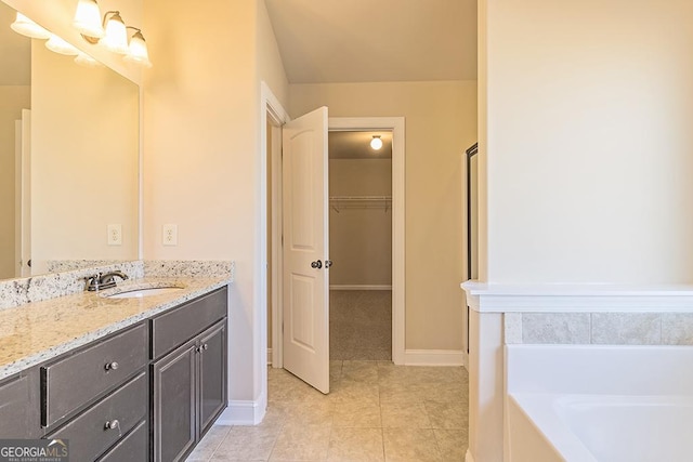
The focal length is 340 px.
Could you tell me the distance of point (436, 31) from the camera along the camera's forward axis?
2.51 m

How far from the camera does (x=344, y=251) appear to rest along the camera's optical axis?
657 cm

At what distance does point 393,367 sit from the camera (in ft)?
9.53

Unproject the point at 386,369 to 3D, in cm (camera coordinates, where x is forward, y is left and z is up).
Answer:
(287, -33, -117)

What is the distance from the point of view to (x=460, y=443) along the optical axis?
6.13 feet

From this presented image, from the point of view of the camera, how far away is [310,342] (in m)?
2.59

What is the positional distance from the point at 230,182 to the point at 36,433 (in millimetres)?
1442

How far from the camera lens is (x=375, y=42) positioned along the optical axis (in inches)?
102

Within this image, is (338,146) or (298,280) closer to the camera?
(298,280)

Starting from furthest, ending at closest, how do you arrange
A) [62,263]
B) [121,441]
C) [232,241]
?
[232,241] → [62,263] → [121,441]

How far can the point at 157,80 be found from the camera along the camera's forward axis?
6.86 feet

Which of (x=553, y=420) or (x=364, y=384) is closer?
(x=553, y=420)

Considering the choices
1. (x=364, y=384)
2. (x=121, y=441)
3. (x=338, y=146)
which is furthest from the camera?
(x=338, y=146)

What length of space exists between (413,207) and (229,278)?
65.2 inches

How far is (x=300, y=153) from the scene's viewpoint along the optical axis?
2.67 metres

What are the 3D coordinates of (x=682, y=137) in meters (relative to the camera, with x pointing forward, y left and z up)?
(1.60, -1.59, 0.44)

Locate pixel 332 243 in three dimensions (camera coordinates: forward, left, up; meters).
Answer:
(6.61, 0.26, -0.25)

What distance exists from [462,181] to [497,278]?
143 cm

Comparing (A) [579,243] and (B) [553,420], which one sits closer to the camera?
(B) [553,420]

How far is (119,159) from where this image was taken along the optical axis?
77.2 inches

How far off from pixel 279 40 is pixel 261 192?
49.4 inches

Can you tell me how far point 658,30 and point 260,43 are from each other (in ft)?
6.95

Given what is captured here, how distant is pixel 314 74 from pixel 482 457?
285 centimetres
